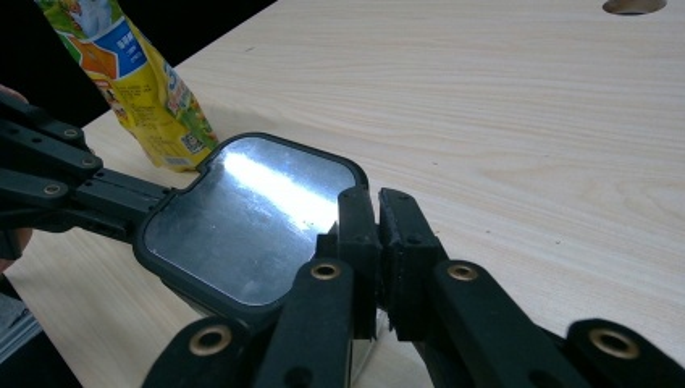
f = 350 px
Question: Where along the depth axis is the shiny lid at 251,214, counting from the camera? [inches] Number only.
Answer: 5.0

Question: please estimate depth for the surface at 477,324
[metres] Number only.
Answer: 0.055

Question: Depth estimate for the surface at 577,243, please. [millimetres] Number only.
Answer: 191

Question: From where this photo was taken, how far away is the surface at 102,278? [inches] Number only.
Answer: 10.3

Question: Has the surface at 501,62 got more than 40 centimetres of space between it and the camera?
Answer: no

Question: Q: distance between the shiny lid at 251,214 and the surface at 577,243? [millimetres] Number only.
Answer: 175

